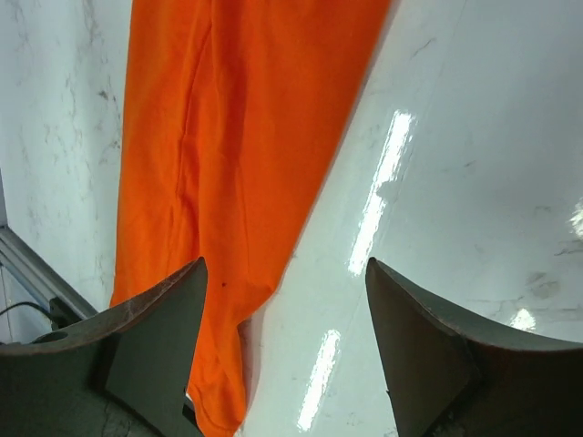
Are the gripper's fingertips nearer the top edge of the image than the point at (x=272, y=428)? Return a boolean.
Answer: true
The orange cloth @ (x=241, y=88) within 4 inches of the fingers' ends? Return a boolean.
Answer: false
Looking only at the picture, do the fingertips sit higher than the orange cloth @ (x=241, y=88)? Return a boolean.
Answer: false
